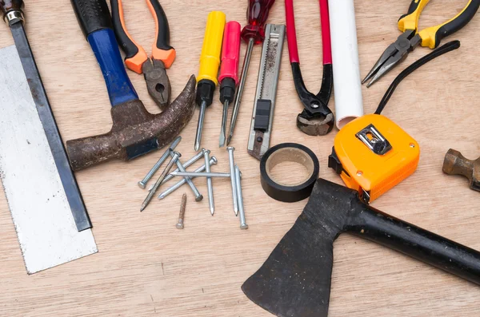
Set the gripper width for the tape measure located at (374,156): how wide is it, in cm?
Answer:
8.6 cm
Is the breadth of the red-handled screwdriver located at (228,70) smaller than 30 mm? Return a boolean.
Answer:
true
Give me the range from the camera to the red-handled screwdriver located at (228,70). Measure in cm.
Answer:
93.6 cm
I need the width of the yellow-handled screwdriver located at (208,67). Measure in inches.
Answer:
0.8 in
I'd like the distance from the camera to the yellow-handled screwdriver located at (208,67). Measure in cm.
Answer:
94.0 cm
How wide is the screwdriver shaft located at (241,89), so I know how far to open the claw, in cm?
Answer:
0.6 cm
